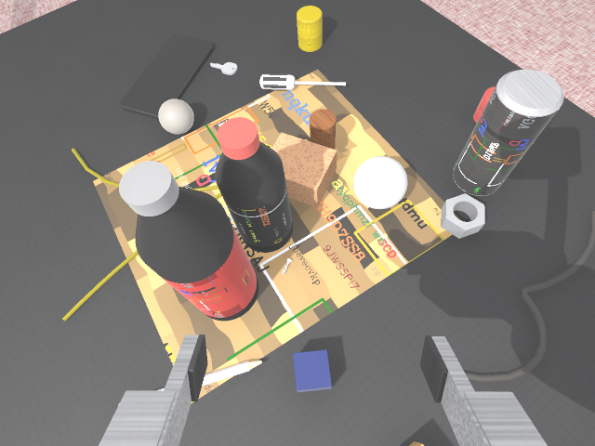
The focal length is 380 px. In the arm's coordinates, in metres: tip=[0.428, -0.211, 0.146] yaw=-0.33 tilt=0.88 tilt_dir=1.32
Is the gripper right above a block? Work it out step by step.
Block: pixel (311, 371)
Spot straight below the gripper: (320, 385)
Gap right in the picture ~ -0.007 m
Gap up in the picture ~ 0.011 m
Picture right, in the arm's axes = (cos(yaw), sin(yaw)) = (cos(-0.33), sin(-0.33)) = (0.946, -0.324)
Picture up, in the arm's axes = (-sin(yaw), cos(yaw)) = (0.324, 0.946)
Move = gap right * picture right + gap up * picture up = -0.007 * (0.946, -0.324) + 0.011 * (0.324, 0.946) = (-0.003, 0.013) m
Target = tip + move = (0.428, -0.211) + (-0.003, 0.013) = (0.425, -0.198) m
Length of the move = sqrt((-0.003)**2 + 0.013**2) = 0.013 m
Lined up (within 0.02 m)? 0.013 < 0.02, so yes
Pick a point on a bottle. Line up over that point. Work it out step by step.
Bottle: pixel (190, 242)
Spot straight below the gripper: (320, 385)
Gap right in the picture ~ -0.080 m
Gap up in the picture ~ 0.076 m
Picture right, in the arm's axes = (cos(yaw), sin(yaw)) = (cos(-0.33), sin(-0.33)) = (0.946, -0.324)
Picture up, in the arm's axes = (-sin(yaw), cos(yaw)) = (0.324, 0.946)
Move = gap right * picture right + gap up * picture up = -0.080 * (0.946, -0.324) + 0.076 * (0.324, 0.946) = (-0.051, 0.098) m
Target = tip + move = (0.428, -0.211) + (-0.051, 0.098) = (0.377, -0.113) m
Length of the move = sqrt((-0.051)**2 + 0.098**2) = 0.110 m
Lined up before the move (within 0.02 m)? 0.110 >= 0.02, so no
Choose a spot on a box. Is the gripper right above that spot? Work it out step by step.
Box: pixel (306, 167)
Spot straight below the gripper: (320, 385)
Gap right in the picture ~ -0.010 m
Gap up in the picture ~ 0.215 m
Picture right, in the arm's axes = (cos(yaw), sin(yaw)) = (cos(-0.33), sin(-0.33)) = (0.946, -0.324)
Picture up, in the arm's axes = (-sin(yaw), cos(yaw)) = (0.324, 0.946)
Move = gap right * picture right + gap up * picture up = -0.010 * (0.946, -0.324) + 0.215 * (0.324, 0.946) = (0.060, 0.207) m
Target = tip + move = (0.428, -0.211) + (0.060, 0.207) = (0.488, -0.004) m
Length of the move = sqrt(0.060**2 + 0.207**2) = 0.216 m
Lined up (within 0.02 m)? 0.216 >= 0.02, so no
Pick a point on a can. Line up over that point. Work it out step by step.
Can: pixel (507, 129)
Spot straight below the gripper: (320, 385)
Gap right in the picture ~ 0.166 m
Gap up in the picture ~ 0.200 m
Picture right, in the arm's axes = (cos(yaw), sin(yaw)) = (cos(-0.33), sin(-0.33)) = (0.946, -0.324)
Picture up, in the arm's axes = (-sin(yaw), cos(yaw)) = (0.324, 0.946)
Move = gap right * picture right + gap up * picture up = 0.166 * (0.946, -0.324) + 0.200 * (0.324, 0.946) = (0.222, 0.135) m
Target = tip + move = (0.428, -0.211) + (0.222, 0.135) = (0.650, -0.076) m
Length of the move = sqrt(0.222**2 + 0.135**2) = 0.260 m
Lined up before the move (within 0.02 m)? 0.260 >= 0.02, so no
